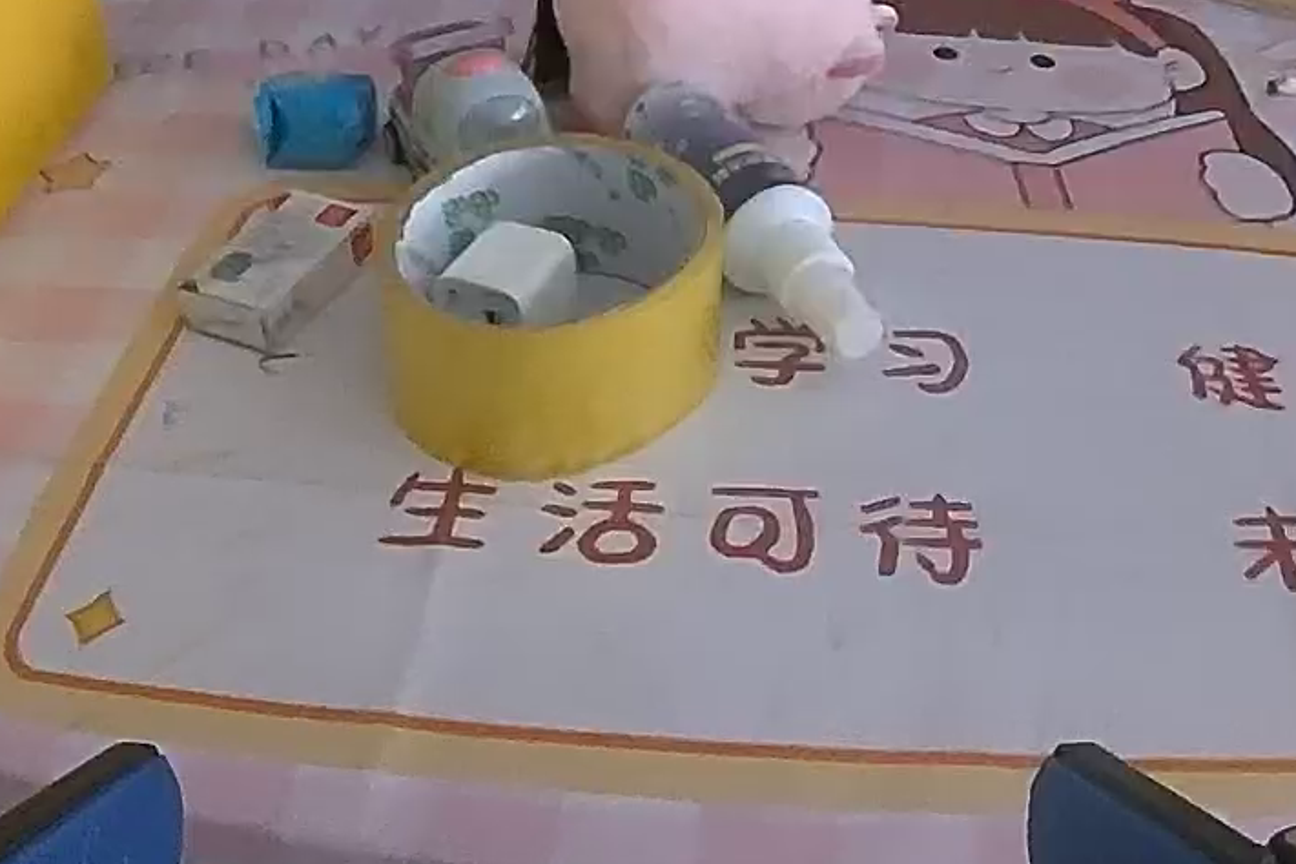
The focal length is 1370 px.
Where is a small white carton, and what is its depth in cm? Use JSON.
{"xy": [270, 276], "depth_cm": 36.2}
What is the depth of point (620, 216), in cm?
36.1
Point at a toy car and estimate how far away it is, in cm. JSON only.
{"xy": [471, 102], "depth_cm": 38.8}
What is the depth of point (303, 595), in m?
0.296
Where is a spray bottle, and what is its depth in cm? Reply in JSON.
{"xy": [771, 208], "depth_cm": 35.0}
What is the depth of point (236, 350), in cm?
36.3
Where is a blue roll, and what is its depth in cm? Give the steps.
Position in the image: (312, 117)
Edges: (254, 121), (383, 121)
Apparent span = 383 − 254 = 129 px
Actual span ≈ 4.2 cm
Depth = focal length × actual span ÷ apparent span = 1370 × 4.2 ÷ 129 = 44.6 cm
